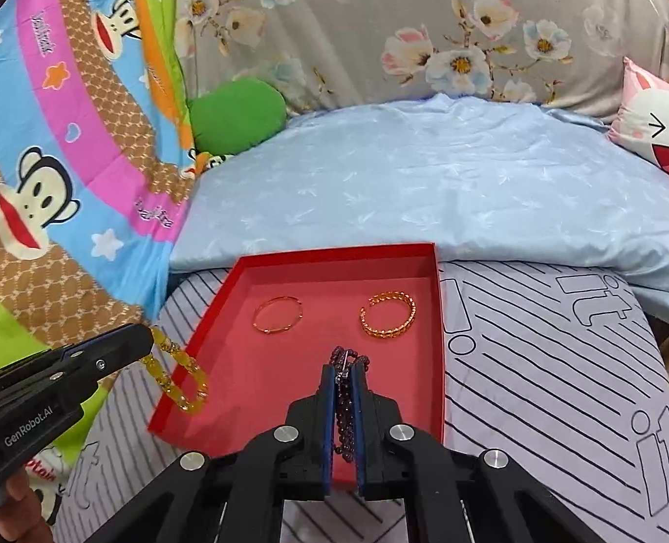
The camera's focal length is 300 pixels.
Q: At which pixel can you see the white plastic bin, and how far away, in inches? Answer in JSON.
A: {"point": null, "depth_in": null}
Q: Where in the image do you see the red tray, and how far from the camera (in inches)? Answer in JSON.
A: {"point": [420, 363], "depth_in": 10}
